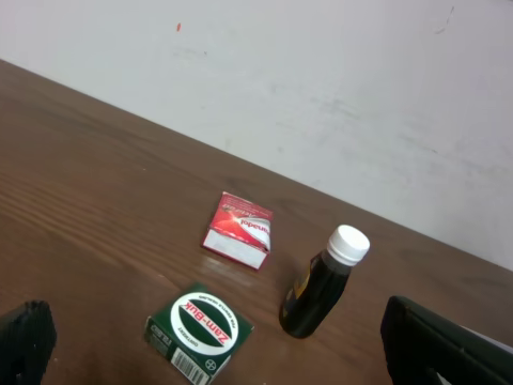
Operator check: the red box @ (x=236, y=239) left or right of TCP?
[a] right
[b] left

[a] right

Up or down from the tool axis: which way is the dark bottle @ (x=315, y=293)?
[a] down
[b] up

[a] down

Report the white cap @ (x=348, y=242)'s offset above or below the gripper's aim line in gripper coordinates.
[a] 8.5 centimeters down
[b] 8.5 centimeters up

[a] 8.5 centimeters down

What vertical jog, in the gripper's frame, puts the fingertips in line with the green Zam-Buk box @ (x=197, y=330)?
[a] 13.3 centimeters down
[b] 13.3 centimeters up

[a] 13.3 centimeters down

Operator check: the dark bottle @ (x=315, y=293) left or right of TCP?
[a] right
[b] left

[a] right

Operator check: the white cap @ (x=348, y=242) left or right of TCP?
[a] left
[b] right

[b] right

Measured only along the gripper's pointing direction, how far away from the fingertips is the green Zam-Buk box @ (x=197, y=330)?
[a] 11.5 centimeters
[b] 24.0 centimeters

[a] 11.5 centimeters

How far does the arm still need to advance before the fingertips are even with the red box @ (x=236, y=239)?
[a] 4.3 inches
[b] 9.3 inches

[b] 9.3 inches

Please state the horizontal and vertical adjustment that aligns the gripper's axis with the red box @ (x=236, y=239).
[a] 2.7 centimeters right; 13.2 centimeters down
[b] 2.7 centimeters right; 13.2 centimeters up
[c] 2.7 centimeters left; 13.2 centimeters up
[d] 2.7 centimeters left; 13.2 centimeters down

[a] 2.7 centimeters right; 13.2 centimeters down

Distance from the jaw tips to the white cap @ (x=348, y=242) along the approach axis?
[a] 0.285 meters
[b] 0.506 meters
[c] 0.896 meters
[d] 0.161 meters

[d] 0.161 meters

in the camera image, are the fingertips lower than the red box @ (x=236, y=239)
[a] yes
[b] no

[a] yes

